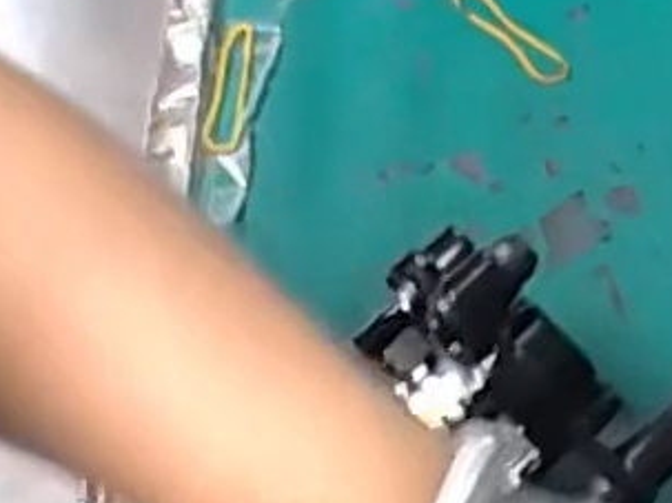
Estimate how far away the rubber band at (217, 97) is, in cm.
48.1
